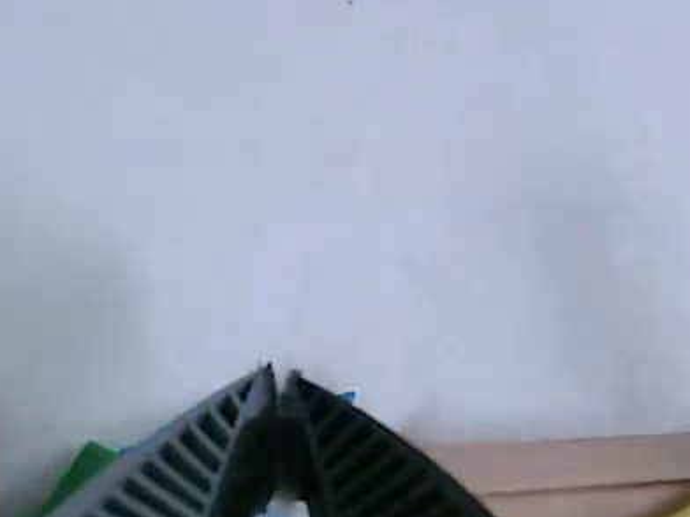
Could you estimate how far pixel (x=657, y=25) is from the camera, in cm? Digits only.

22.4

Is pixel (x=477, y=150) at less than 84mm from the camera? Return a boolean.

False

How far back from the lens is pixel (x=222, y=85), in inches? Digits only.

7.3

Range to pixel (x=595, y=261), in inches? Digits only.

7.8

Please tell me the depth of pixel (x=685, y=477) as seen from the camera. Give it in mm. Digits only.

186

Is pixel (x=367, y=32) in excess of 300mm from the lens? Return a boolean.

False

